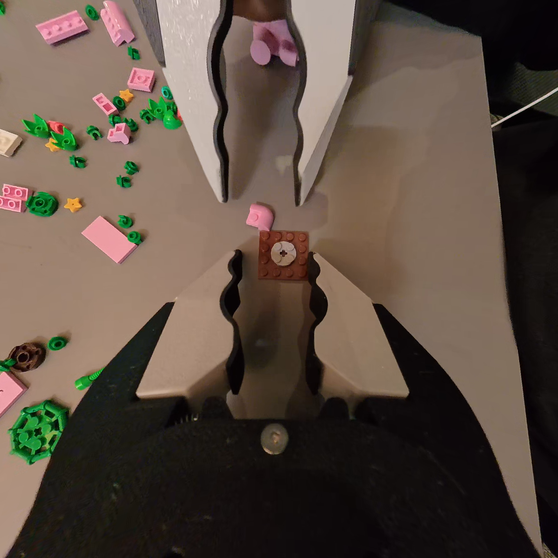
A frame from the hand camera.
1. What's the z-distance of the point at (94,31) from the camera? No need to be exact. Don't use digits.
Nineteen centimetres
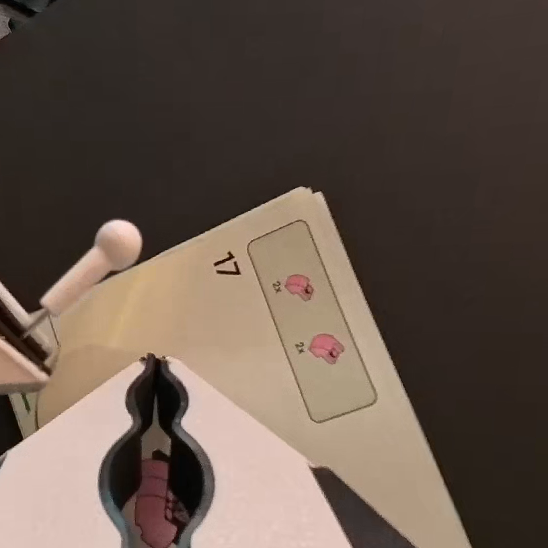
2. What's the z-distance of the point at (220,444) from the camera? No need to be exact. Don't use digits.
Ten centimetres
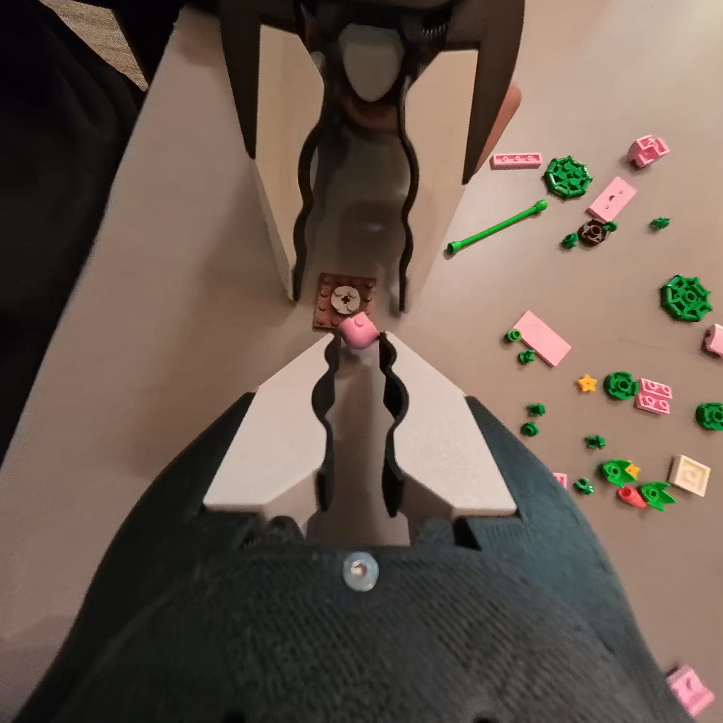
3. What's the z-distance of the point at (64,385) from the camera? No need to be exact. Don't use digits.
Sixteen centimetres
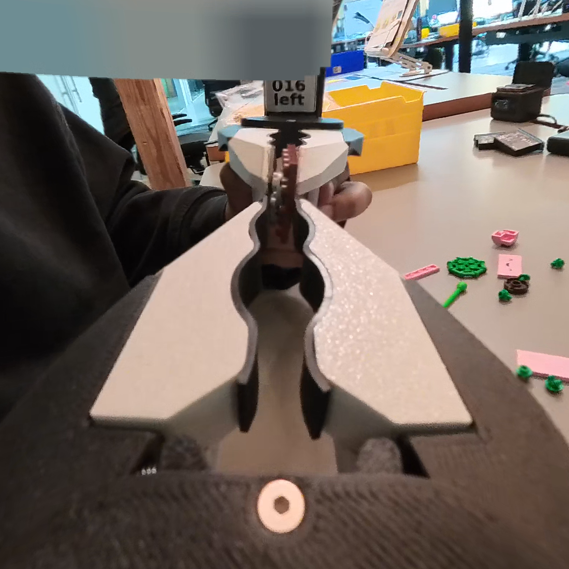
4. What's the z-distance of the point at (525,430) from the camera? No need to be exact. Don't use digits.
Seven centimetres
